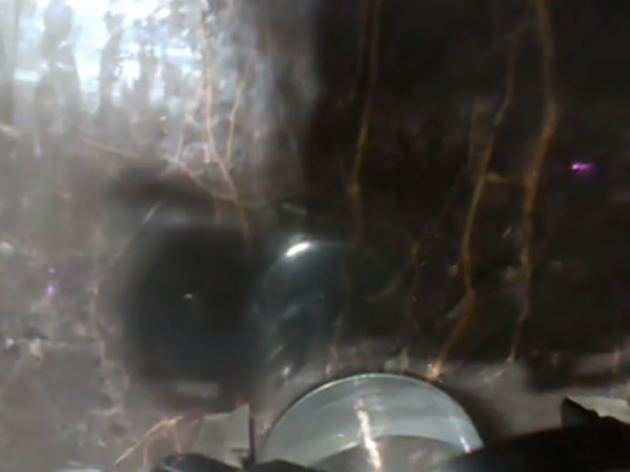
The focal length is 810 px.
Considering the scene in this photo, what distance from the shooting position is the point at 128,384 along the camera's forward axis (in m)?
0.23

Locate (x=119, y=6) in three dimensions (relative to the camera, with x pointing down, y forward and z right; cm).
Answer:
(-5.3, 18.5, -4.5)

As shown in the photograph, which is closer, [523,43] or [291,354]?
[523,43]

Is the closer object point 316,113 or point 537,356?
point 316,113

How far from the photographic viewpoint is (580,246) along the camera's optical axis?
22.6 cm

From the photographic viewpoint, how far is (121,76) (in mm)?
192

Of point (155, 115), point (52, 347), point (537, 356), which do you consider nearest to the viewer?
point (155, 115)

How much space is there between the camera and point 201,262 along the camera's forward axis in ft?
0.70

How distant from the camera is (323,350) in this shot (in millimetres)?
230

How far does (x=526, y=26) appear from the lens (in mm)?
200

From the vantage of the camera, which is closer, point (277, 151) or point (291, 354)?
point (277, 151)

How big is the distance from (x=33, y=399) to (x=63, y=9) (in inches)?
4.24

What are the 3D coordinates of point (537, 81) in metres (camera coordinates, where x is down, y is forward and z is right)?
(-0.038, 0.206, 0.055)

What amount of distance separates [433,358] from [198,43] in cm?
11.0

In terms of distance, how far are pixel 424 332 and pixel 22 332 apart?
0.364ft

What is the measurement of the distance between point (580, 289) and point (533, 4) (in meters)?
0.08

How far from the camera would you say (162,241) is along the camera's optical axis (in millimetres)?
210

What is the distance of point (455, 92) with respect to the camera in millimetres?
204

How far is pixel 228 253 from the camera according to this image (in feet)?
0.70

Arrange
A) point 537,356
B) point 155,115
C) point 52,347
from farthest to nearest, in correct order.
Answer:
point 537,356 → point 52,347 → point 155,115

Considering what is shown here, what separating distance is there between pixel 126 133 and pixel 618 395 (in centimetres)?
16.2

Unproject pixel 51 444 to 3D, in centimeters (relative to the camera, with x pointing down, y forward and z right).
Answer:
(6.0, 23.1, -7.6)
